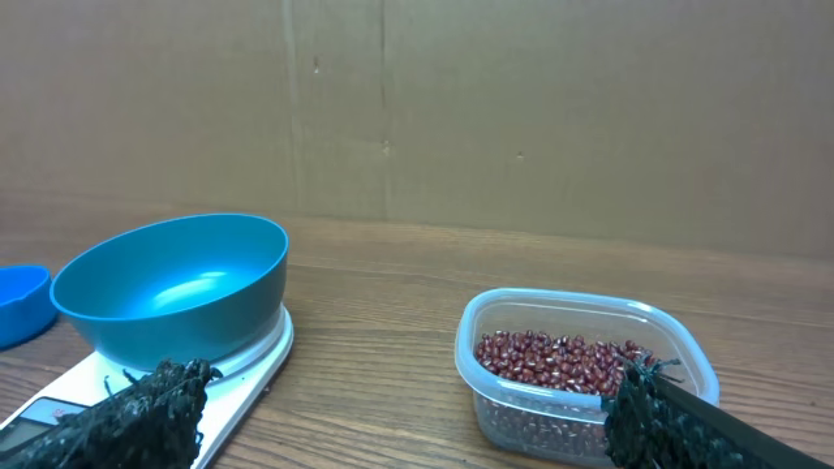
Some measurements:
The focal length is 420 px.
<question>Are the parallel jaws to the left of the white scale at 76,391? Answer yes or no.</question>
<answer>no</answer>
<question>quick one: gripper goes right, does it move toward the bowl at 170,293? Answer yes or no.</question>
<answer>no</answer>
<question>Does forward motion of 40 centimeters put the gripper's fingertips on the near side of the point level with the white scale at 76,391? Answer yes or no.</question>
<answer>no</answer>
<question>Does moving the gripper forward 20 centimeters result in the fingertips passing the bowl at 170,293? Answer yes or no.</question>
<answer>no</answer>
